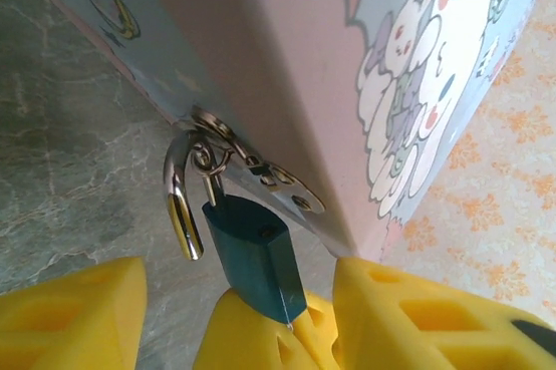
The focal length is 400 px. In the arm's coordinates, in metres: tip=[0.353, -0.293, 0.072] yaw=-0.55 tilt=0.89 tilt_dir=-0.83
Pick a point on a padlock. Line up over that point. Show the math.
Padlock: pixel (254, 255)
Going straight down, the gripper lands at: (238, 276)
Gap right in the picture ≈ 0.002 m
Gap up in the picture ≈ 0.008 m
Picture right, in the arm's axes = (cos(yaw), sin(yaw)) = (cos(-0.55), sin(-0.55)) = (0.853, -0.523)
Picture up, in the arm's axes = (-sin(yaw), cos(yaw)) = (0.523, 0.853)
Move = gap right · picture right + gap up · picture up = 0.002 · (0.853, -0.523) + 0.008 · (0.523, 0.853) = (0.006, 0.006) m
Target = tip + move = (0.353, -0.293) + (0.006, 0.006) = (0.359, -0.287) m
Distance to move = √(0.006² + 0.006²) = 0.008 m
Lined up before moving (within 0.02 m)? 0.008 < 0.02, so yes
